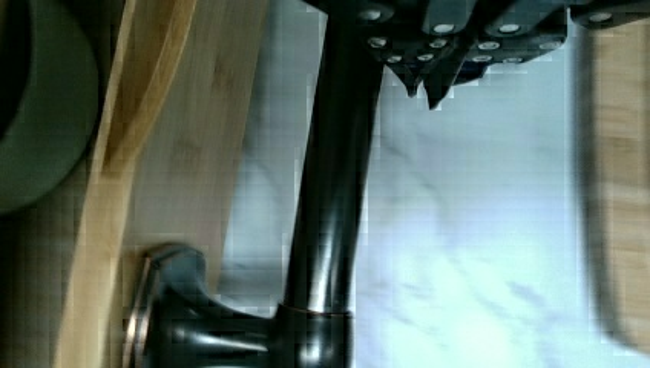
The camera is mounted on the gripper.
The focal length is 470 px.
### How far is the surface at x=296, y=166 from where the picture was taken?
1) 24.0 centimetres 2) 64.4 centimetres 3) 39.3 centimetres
1

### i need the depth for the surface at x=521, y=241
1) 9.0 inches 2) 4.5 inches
1

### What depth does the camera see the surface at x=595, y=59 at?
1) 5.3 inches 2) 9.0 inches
2

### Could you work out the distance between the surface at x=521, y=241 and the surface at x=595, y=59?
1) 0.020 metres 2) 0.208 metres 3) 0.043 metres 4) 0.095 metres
4

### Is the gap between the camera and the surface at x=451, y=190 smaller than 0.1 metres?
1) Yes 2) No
2

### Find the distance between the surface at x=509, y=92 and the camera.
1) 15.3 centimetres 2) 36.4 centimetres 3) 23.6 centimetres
3

